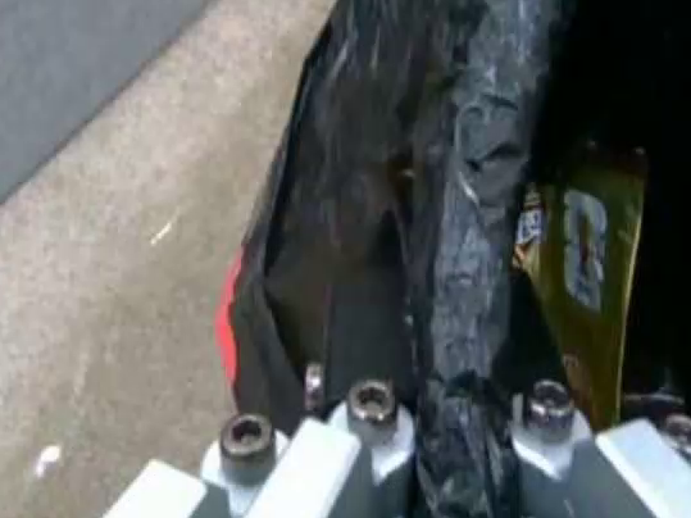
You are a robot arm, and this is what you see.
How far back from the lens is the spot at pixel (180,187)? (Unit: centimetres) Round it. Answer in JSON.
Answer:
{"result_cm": 53}
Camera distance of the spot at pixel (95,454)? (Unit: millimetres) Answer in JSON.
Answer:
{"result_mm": 427}
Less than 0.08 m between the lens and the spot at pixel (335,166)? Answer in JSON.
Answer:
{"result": false}
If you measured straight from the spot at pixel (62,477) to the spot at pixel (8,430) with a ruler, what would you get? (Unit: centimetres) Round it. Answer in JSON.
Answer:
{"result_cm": 5}
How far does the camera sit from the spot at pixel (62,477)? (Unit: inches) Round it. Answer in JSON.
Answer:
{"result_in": 16}
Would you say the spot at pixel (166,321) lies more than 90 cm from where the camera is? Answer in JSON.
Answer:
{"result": false}
